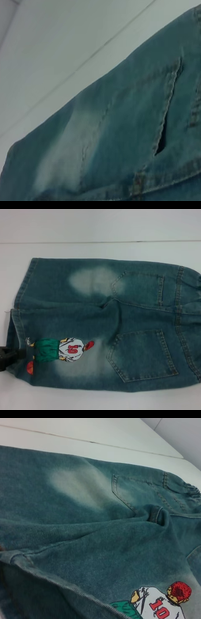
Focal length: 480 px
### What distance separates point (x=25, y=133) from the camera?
It's roughly 27.3 inches from the lens.

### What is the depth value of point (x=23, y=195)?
About 21.8 inches from the camera.

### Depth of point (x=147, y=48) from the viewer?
Looks like 15.3 inches.

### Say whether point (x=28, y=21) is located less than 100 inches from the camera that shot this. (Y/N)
Y

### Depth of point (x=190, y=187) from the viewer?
I'd estimate 9.6 inches.

